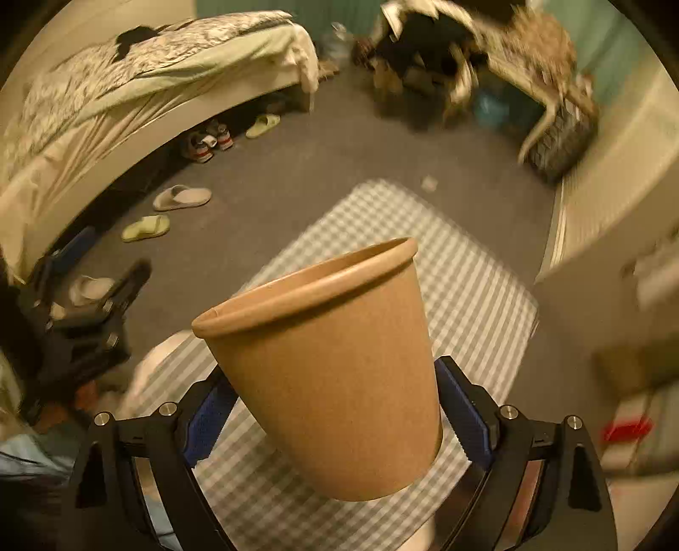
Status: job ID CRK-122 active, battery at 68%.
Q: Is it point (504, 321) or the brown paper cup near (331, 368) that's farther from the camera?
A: Point (504, 321)
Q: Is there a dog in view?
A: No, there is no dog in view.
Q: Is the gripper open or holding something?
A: Holding something
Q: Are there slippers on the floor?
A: Yes, there are slippers on the floor by the bed.
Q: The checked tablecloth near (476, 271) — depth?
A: 387 mm
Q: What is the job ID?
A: The job ID is CRK-122.
